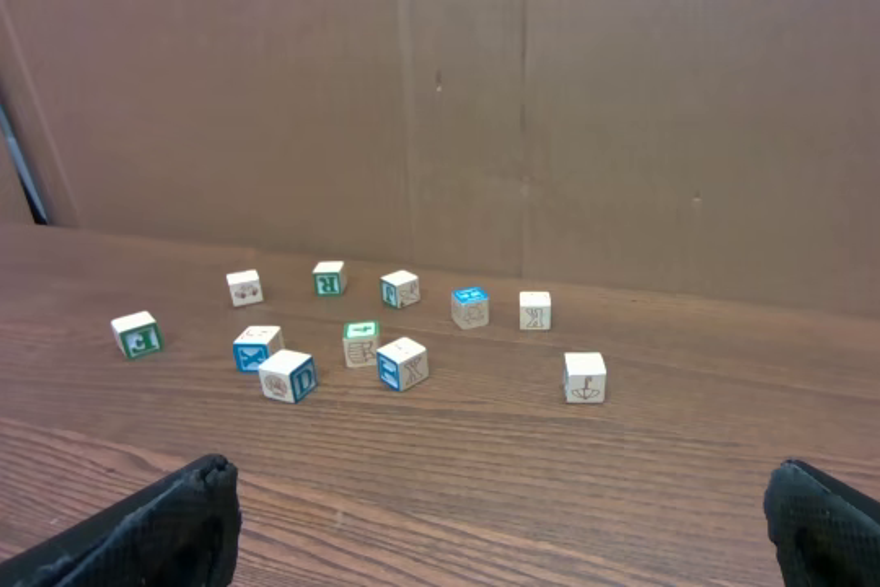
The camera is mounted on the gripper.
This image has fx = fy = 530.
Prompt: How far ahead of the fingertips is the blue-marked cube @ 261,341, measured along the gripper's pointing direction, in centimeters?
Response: Around 32.2 centimeters.

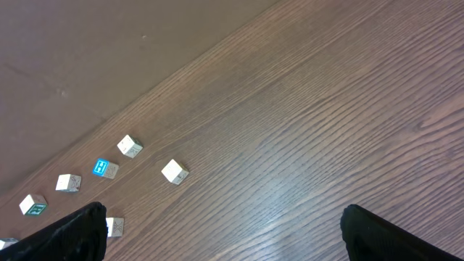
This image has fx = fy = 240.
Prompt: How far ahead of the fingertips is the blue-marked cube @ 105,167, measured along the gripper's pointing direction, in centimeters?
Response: Around 31.0 centimeters.

